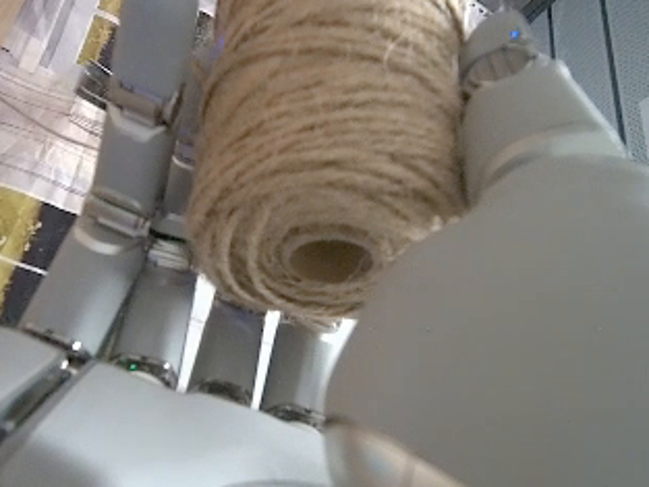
The z-distance from the camera to the spool at (336, 83) is 8.6 cm.
The z-distance from the camera to pixel (448, 158) is 9.0 cm.
The z-distance from the camera to pixel (332, 293) is 10.3 cm.
The z-distance from the camera to pixel (589, 131) is 8.0 cm.
The z-distance from the camera to pixel (224, 349) is 11.9 cm.
